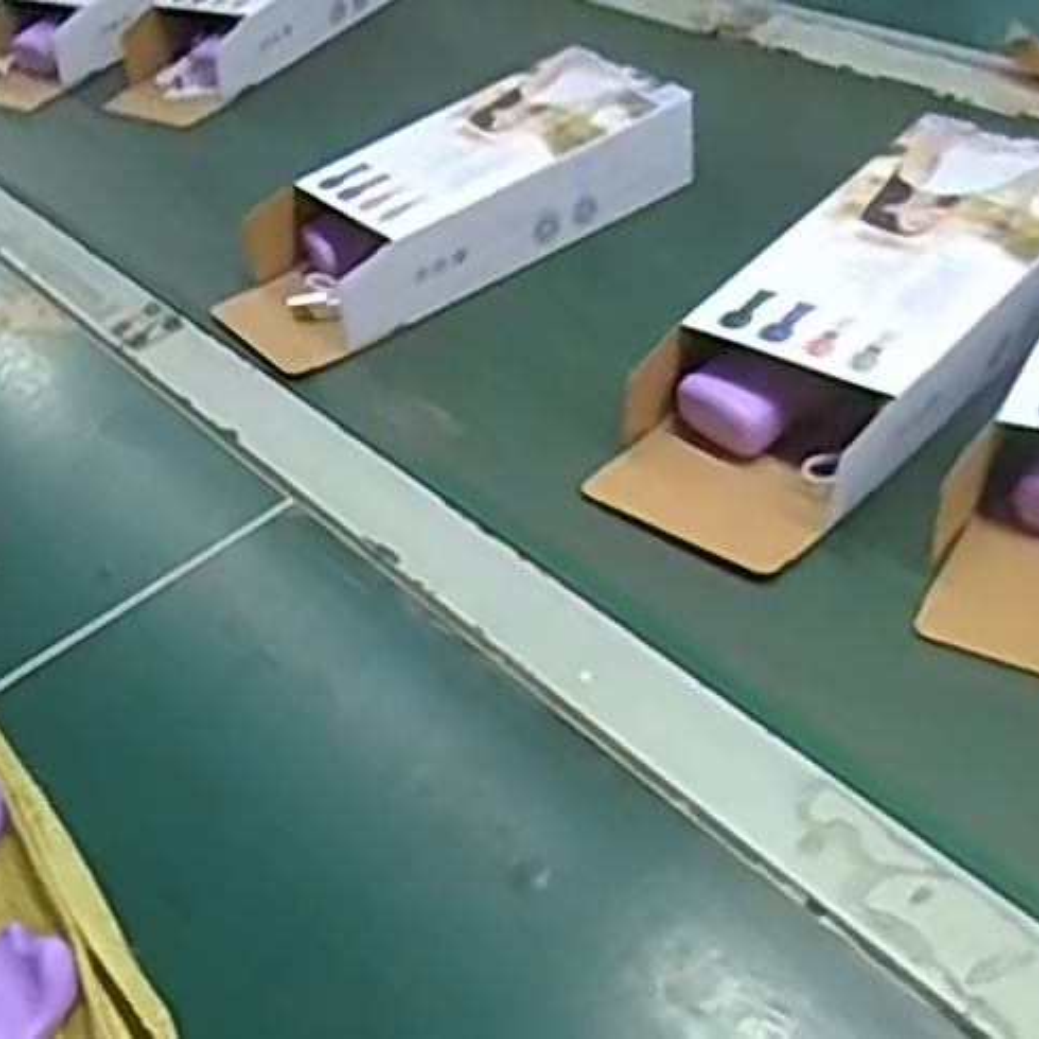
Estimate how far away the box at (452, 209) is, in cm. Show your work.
Edges: (218, 322), (686, 88)
Real span ≈ 27.1 cm
Apparent span = √((686 − 218)² + (322 − 88)²) = 523 px
Focal length ≈ 1380 px
Depth = focal length × real span / apparent span = 1380 × 27.1 / 523 = 71.5 cm
